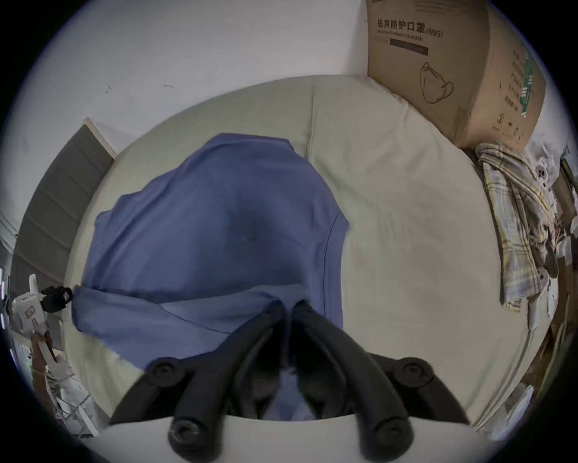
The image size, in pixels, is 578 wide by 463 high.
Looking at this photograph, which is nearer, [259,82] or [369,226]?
[369,226]

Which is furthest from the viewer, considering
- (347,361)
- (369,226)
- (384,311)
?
(369,226)

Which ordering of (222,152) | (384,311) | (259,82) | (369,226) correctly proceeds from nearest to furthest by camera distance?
(384,311) < (369,226) < (222,152) < (259,82)

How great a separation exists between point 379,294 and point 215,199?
23.3 centimetres

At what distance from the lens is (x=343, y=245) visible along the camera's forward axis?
7.27 inches

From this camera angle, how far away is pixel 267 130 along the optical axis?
316mm

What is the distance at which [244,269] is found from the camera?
7.04 inches

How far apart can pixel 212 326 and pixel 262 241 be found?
11.3 centimetres

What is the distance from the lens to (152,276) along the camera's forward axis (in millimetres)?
195

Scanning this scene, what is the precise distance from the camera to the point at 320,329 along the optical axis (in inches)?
2.82

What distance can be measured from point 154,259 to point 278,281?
19.8 centimetres

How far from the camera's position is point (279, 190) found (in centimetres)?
20.5

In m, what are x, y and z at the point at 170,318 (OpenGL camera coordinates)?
(-0.150, -0.110, -0.165)

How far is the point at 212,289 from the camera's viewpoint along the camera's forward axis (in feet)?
0.574

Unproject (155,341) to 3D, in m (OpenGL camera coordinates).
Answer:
(-0.179, -0.147, -0.152)

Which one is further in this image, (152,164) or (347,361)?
(152,164)

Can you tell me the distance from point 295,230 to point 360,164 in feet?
0.510

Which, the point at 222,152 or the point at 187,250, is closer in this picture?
the point at 187,250

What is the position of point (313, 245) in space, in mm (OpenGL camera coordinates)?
(26, -15, -179)

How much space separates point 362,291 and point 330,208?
9.9 cm

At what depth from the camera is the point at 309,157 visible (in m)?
0.257

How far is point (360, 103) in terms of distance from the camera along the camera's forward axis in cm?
34.4
